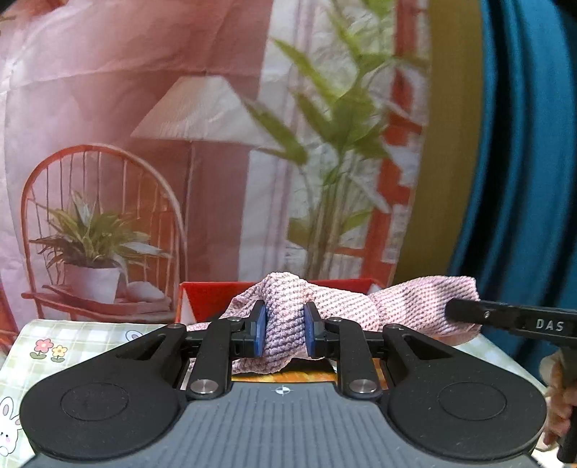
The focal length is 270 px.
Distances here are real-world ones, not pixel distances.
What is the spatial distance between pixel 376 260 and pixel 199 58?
55.5cm

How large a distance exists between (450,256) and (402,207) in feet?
0.927

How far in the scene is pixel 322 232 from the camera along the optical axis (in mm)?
539

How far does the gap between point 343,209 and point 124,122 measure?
0.447 metres

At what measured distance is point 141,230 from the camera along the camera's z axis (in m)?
0.449

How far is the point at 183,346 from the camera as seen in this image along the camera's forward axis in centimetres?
8.6

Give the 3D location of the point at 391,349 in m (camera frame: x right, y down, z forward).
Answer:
(0.036, 0.037, 0.081)

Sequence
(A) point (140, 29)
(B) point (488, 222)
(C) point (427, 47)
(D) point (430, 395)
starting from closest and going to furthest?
1. (D) point (430, 395)
2. (A) point (140, 29)
3. (C) point (427, 47)
4. (B) point (488, 222)

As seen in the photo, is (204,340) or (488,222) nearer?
(204,340)

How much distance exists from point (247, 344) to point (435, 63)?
69.9 cm

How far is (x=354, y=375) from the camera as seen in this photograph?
0.063m

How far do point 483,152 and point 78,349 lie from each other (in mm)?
998

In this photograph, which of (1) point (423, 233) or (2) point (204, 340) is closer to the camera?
(2) point (204, 340)

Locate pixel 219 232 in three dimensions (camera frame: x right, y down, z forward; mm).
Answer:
(-118, -13, 489)

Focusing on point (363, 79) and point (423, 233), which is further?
point (423, 233)

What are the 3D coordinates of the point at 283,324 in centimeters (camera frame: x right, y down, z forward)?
(0.0, 4.3, 13.2)

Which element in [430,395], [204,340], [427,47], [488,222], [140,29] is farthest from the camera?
[488,222]

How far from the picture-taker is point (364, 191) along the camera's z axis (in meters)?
0.530

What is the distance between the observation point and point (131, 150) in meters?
0.397

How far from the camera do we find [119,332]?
1.207ft

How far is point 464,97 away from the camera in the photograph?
51.6 centimetres

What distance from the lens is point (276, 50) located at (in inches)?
15.59

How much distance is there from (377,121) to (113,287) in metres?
0.633
